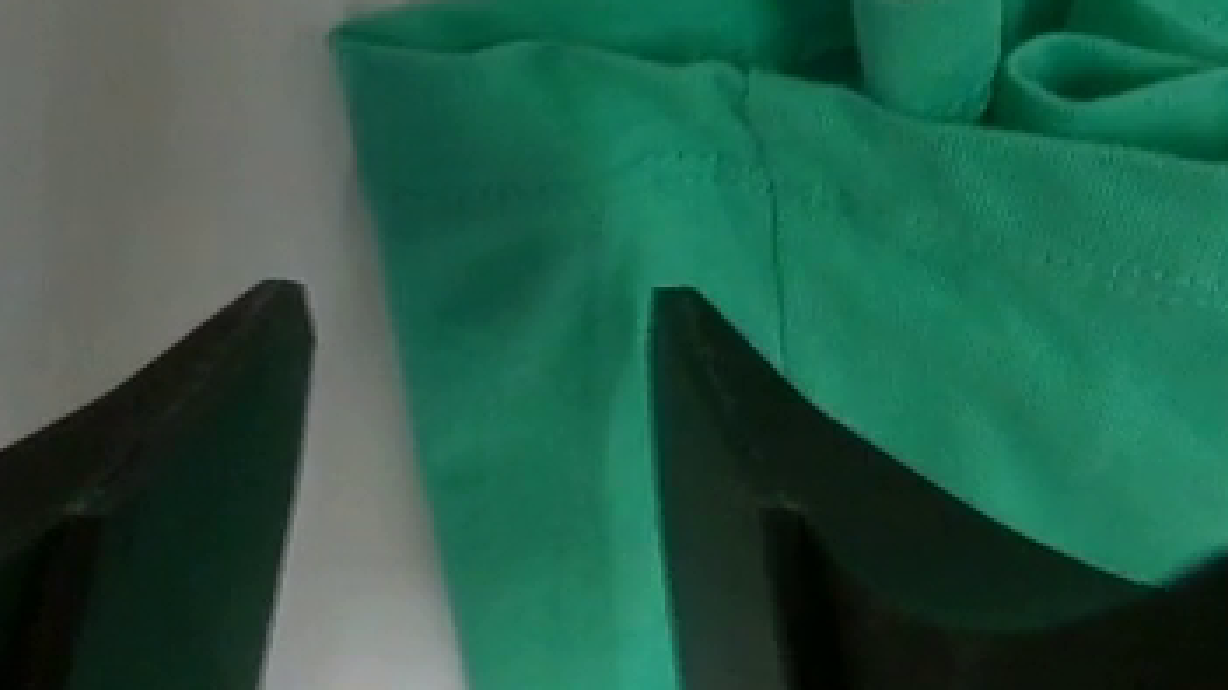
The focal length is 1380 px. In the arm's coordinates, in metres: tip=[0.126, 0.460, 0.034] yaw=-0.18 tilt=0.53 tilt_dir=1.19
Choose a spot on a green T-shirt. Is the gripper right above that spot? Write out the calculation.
Green T-shirt: at (1138, 152)
Where the gripper would land: (462, 245)
Gap right in the picture ≈ 0.066 m
Gap up in the picture ≈ 0.021 m
Picture right, in the arm's axes = (cos(yaw), sin(yaw)) = (cos(-0.18), sin(-0.18)) = (0.984, -0.179)
Picture up, in the arm's axes = (-sin(yaw), cos(yaw)) = (0.179, 0.984)
Move = gap right · picture right + gap up · picture up = 0.066 · (0.984, -0.179) + 0.021 · (0.179, 0.984) = (0.069, 0.009) m
Goal = tip + move = (0.126, 0.460) + (0.069, 0.009) = (0.195, 0.469) m
Length of the move = √(0.069² + 0.009²) = 0.070 m
Lined up (within 0.02 m)? 0.070 ≥ 0.02, so no
